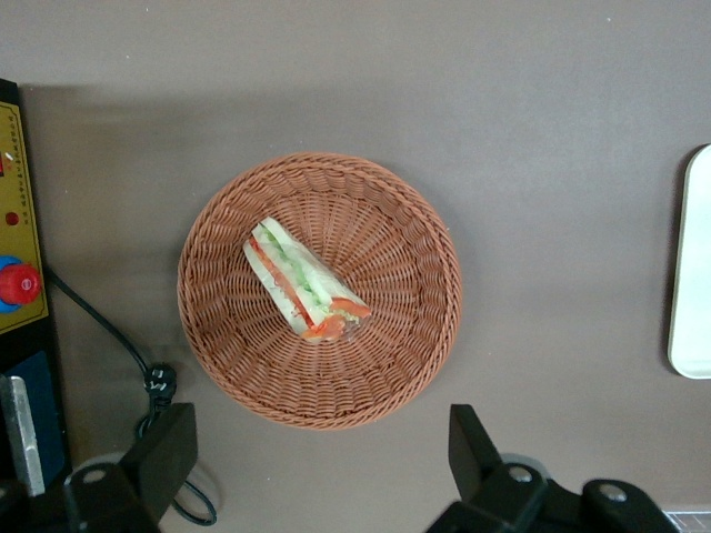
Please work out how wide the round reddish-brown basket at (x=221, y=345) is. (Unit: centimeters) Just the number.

29.0

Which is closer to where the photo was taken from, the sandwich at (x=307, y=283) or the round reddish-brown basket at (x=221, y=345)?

sandwich

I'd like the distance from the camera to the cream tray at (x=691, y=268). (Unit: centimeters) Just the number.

47.6

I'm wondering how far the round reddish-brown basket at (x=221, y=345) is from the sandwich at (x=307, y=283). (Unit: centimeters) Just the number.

15.4

